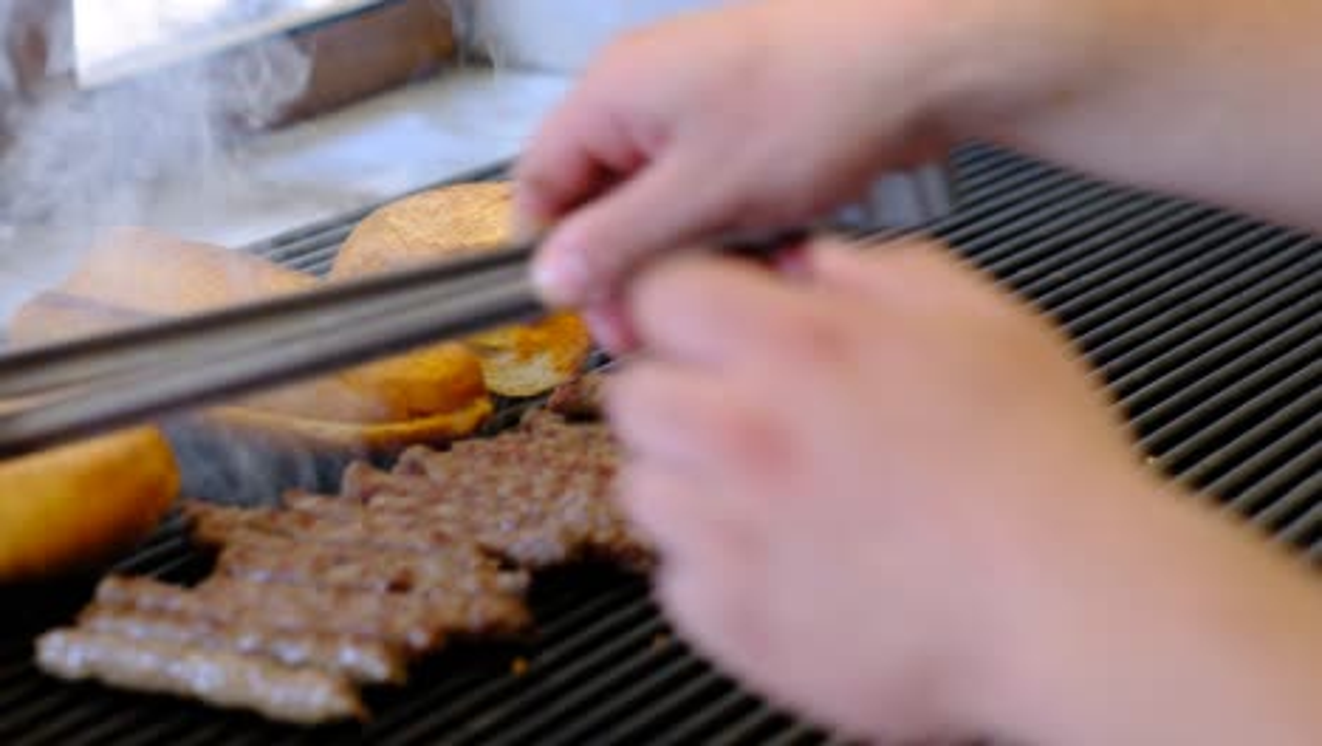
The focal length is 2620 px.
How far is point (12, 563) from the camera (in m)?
0.850
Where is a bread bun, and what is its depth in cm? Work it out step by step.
Position in the image: (461, 235)
Endpoints: (388, 204), (572, 377)
Size in pixels = √((572 − 388)² + (377 − 204)²) = 253 px
Actual size ≈ 9.9 cm
Distance = focal length × actual size / size in pixels = 2620 × 9.9 / 253 = 102.5 cm
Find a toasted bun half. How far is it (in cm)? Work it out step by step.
Position in the image: (303, 399)
Endpoints: (15, 320), (484, 394)
Size in pixels = √((484 − 15)² + (394 − 320)²) = 475 px
Actual size ≈ 17.1 cm
Distance = focal length × actual size / size in pixels = 2620 × 17.1 / 475 = 94.3 cm
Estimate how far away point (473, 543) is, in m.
0.866
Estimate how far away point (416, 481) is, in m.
0.902
